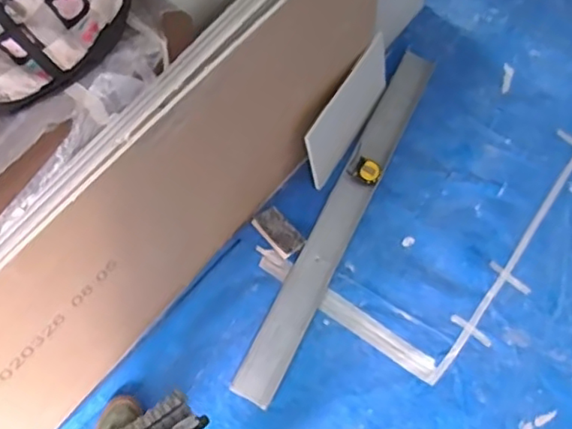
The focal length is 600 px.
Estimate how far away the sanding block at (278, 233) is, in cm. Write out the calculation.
Edge pixels: (260, 212), (297, 251)
Real span: about 13.7 cm
Apparent span = sqrt((297 - 260)^2 + (251 - 212)^2) = 54 px
Distance = focal length * real span / apparent span = 600 * 13.7 / 54 = 152.2 cm
